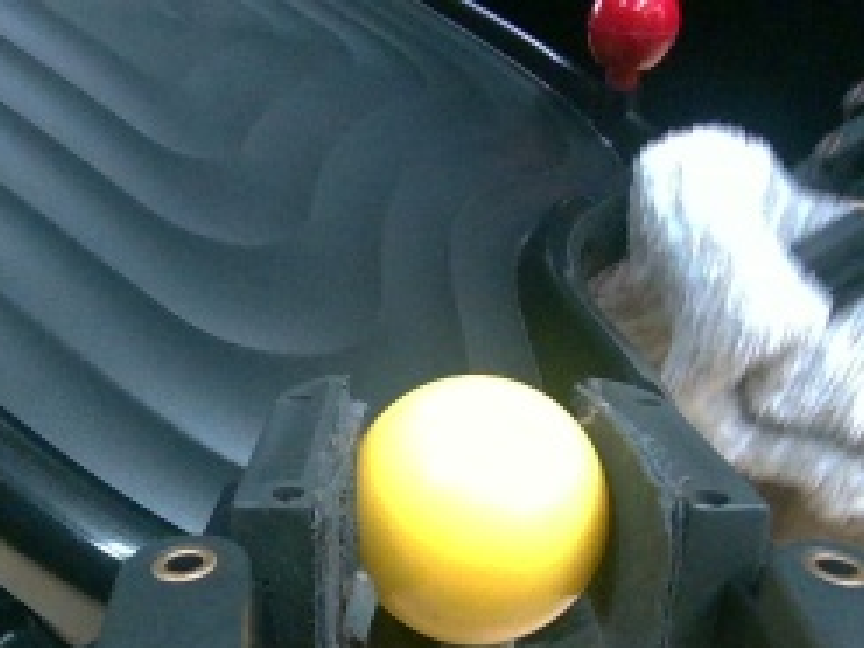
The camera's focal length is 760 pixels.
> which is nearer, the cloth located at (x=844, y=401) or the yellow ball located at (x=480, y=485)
the yellow ball
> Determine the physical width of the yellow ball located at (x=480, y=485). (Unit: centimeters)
2.9 centimeters
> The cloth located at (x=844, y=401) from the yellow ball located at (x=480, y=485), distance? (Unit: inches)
6.4 inches
